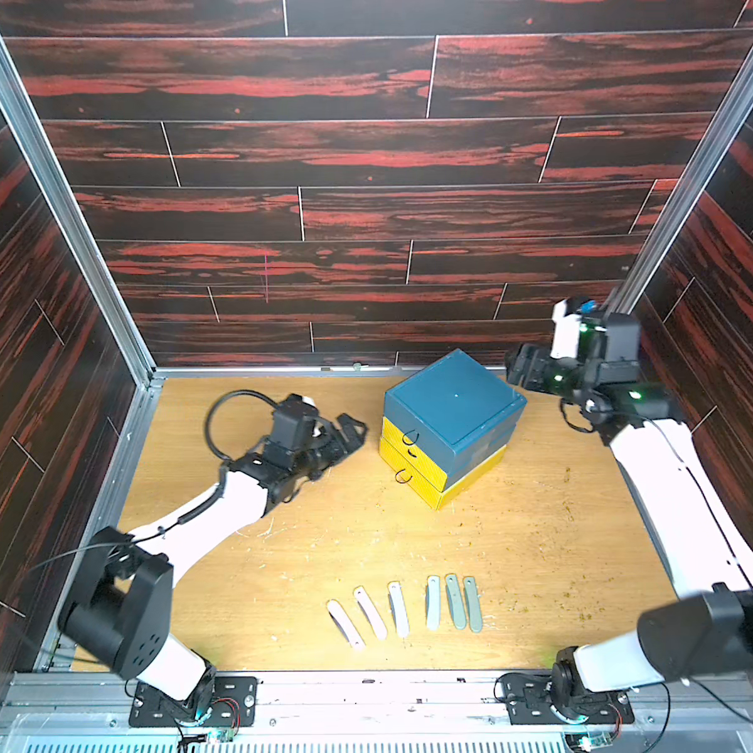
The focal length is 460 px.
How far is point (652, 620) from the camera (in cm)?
47.3
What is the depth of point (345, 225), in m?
0.93
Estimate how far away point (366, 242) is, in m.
0.96
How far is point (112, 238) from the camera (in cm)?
94.8
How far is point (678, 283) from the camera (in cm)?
91.7
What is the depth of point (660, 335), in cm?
97.3
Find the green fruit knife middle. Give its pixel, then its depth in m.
(453, 594), 0.858 m
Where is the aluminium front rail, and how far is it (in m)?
(324, 712), 0.746 m
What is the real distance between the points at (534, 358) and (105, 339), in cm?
94.8
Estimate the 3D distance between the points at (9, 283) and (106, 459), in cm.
46.5
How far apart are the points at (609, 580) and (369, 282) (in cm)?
78.0
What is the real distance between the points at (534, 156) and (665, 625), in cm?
77.8
